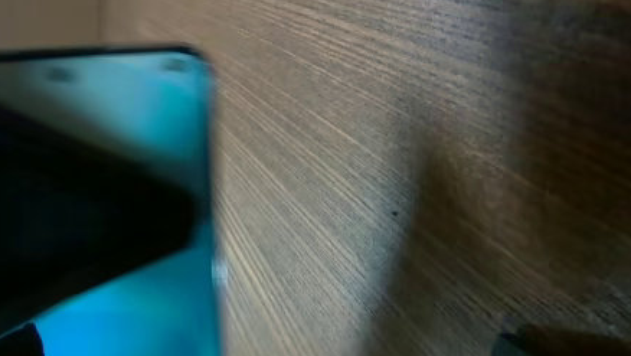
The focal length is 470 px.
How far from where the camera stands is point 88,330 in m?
0.101

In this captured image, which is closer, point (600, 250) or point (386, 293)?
point (600, 250)

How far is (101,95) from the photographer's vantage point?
96 mm

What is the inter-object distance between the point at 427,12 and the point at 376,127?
3.3 cm

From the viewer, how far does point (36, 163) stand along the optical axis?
0.278 feet

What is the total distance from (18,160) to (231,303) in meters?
0.184

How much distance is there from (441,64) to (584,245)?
0.048 metres

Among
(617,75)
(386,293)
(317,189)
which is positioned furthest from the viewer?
(317,189)

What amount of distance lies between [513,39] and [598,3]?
16 millimetres

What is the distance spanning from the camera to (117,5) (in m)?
0.520

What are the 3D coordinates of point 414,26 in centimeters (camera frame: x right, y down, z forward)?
(2.3, -3.6, 11.6)

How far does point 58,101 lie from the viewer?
3.60 inches

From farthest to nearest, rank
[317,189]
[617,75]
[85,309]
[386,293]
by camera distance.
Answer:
1. [317,189]
2. [386,293]
3. [85,309]
4. [617,75]

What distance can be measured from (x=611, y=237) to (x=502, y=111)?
0.099 feet

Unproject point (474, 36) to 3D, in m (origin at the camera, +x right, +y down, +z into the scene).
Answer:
(0.033, -0.029, 0.101)

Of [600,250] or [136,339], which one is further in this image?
[136,339]

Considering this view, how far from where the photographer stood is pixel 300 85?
0.166 m

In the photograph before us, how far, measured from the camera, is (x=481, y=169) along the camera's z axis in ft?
0.334

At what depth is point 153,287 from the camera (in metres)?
0.106

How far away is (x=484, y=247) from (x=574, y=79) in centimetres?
3.7

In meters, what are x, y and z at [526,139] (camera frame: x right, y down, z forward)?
(0.040, -0.007, 0.093)

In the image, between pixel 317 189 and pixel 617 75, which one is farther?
pixel 317 189

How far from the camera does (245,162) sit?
0.708ft
